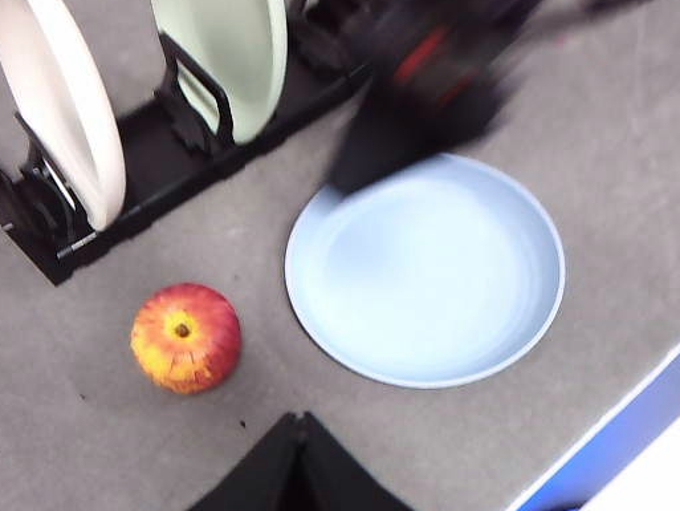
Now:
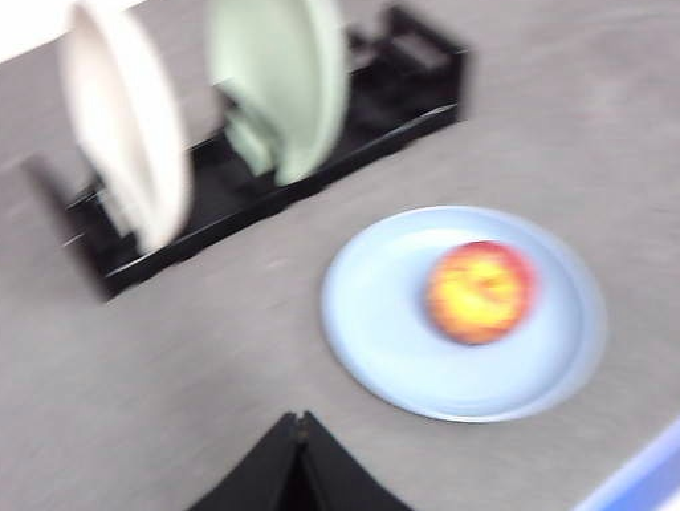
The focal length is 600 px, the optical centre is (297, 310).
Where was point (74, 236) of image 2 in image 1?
[11, 222]
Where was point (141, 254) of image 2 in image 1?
[89, 232]
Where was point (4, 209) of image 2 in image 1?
out of view
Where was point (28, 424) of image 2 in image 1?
out of view
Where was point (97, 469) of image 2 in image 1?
[62, 463]
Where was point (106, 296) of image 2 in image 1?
[56, 280]
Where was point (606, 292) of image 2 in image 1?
[579, 237]
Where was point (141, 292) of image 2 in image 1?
[94, 272]
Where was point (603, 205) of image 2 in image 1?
[575, 140]
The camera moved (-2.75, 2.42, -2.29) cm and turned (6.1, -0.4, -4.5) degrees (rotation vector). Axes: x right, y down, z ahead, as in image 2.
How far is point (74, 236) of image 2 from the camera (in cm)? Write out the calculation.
In image 1: (11, 222)
Lens distortion: small
Without the rotation = (11, 222) rotated by (-6.1, 0.4, 4.5) degrees = (25, 265)
Disparity in x = 25 - 74 = -49 px
Pixels from centre = 25 - 297 = -272 px
Depth = (focal length × move right - pixels from centre × move ahead) / disparity = (600 × (-2.75) - (-272) × (-2.29)) / (-49) = (-1650 - 622.88) / (-49) = -2272.88 / (-49) = 46.4 cm
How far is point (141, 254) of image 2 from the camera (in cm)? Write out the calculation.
In image 1: (89, 232)
Lens distortion: small
Without the rotation = (89, 232) rotated by (-6.1, 0.4, 4.5) degrees = (100, 281)
Disparity in x = 100 - 141 = -41 px
Pixels from centre = 100 - 297 = -197 px
Depth = (focal length × move right - pixels from centre × move ahead) / disparity = (600 × (-2.75) - (-197) × (-2.29)) / (-41) = (-1650 - 451.13) / (-41) = -2101.13 / (-41) = 51.2 cm
